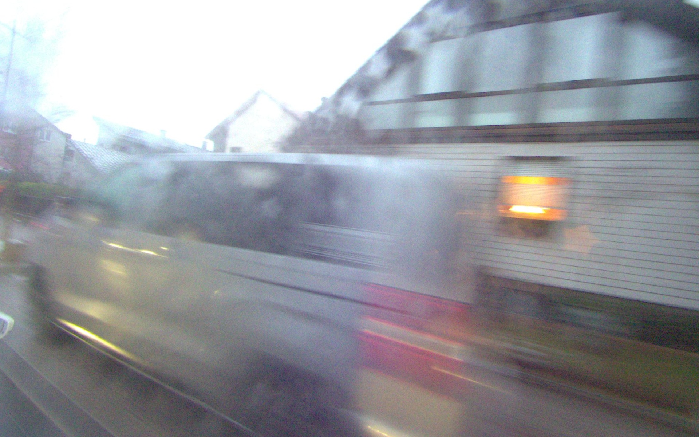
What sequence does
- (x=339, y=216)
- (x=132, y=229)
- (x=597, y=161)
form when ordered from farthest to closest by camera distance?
(x=597, y=161)
(x=132, y=229)
(x=339, y=216)

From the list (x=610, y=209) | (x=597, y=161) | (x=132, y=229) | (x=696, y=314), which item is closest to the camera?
(x=132, y=229)

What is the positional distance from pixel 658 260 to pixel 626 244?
48 cm

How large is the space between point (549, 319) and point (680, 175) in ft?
10.2

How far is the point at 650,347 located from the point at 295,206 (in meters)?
6.87

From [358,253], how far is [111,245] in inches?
88.9

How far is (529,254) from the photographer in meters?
7.01

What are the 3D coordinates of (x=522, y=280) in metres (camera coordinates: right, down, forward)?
(3.35, 0.98, 7.02)

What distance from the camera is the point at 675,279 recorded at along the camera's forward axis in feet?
19.2

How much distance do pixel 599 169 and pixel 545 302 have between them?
8.20ft

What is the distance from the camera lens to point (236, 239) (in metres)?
2.07

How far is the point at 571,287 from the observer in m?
6.56

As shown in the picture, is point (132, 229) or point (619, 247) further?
point (619, 247)

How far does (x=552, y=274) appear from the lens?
6783 mm

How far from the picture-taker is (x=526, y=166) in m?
7.29

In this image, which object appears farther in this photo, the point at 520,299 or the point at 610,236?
the point at 520,299

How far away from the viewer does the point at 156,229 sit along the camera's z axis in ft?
8.74

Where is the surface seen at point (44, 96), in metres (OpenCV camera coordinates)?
(-5.82, -2.40, 6.82)

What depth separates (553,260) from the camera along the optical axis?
6788mm

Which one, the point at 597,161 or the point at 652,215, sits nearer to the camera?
the point at 652,215

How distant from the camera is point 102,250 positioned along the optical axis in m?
2.93

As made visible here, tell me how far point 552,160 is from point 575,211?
42.1 inches

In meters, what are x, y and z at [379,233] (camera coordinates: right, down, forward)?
(0.14, 0.02, 1.74)
